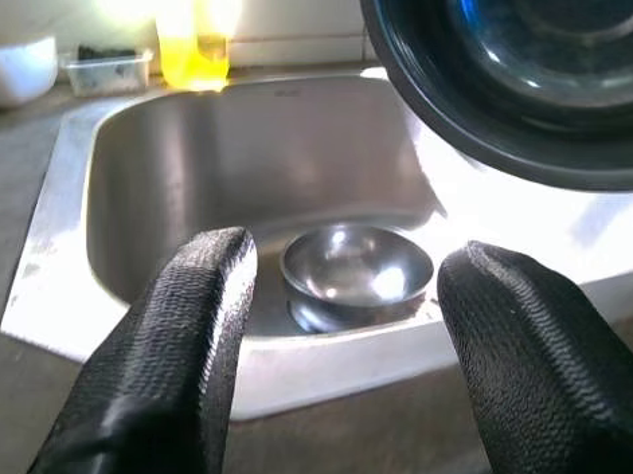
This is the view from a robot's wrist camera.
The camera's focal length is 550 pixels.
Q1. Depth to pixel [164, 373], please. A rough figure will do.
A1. Looks like 6 centimeters.

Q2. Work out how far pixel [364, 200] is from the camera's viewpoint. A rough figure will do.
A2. Around 69 centimeters.

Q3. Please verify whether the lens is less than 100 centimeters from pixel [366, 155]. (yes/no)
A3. Yes

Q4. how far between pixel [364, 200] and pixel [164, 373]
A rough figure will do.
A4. Estimated: 63 centimeters.

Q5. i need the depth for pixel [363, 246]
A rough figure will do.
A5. About 58 centimeters from the camera.

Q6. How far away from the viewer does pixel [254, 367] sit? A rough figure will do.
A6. 19 centimeters.

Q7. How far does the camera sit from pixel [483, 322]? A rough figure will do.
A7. Roughly 8 centimeters from the viewpoint.

